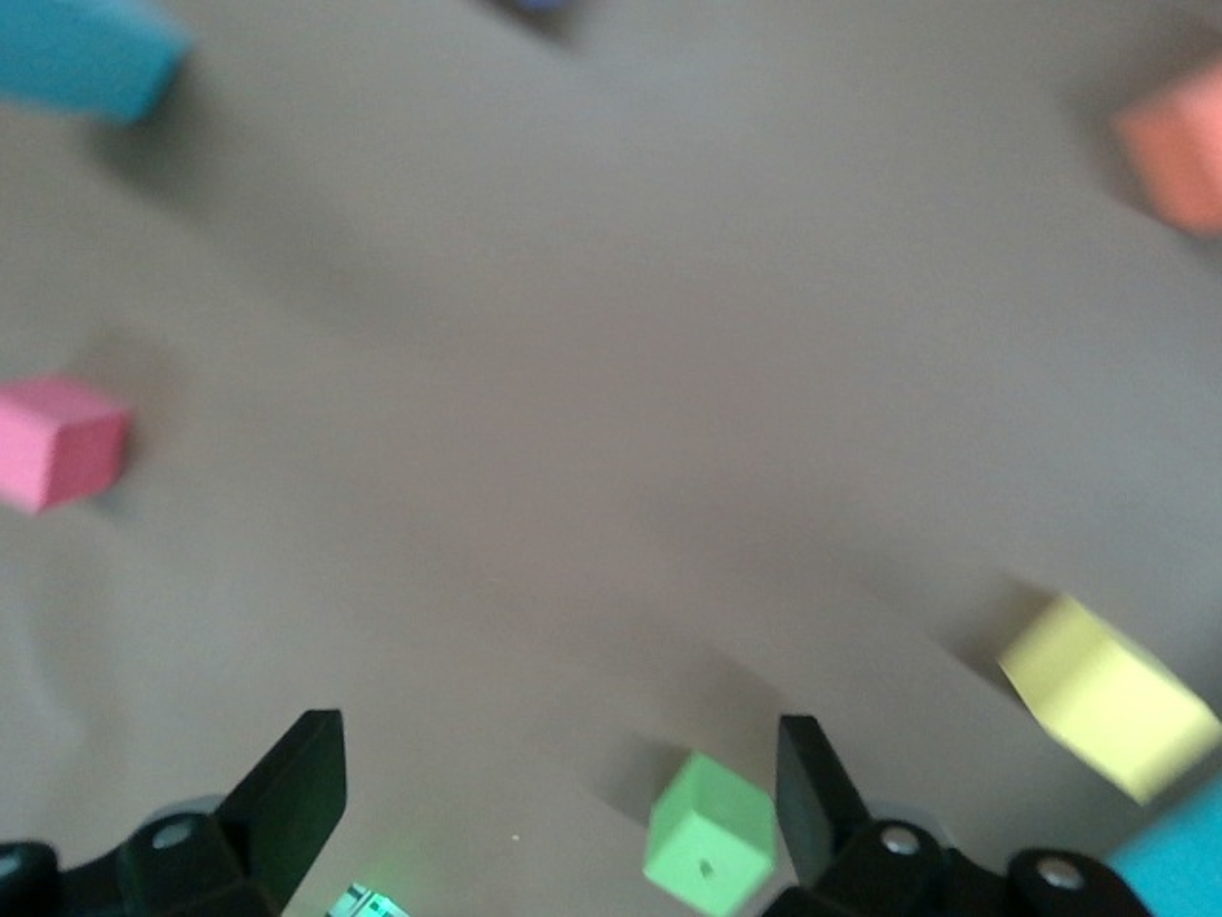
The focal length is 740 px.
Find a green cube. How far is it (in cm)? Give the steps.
Pixel: (709, 826)
Endpoints: (656, 804), (769, 876)
Span in pixels = sqrt((769 - 656)^2 + (876 - 804)^2) = 134 px
True span ≈ 8.4 cm
Depth = focal length * true span / span in pixels = 740 * 8.4 / 134 = 46.4 cm
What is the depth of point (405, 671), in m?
0.521
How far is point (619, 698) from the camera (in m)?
0.500
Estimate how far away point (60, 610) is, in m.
0.557
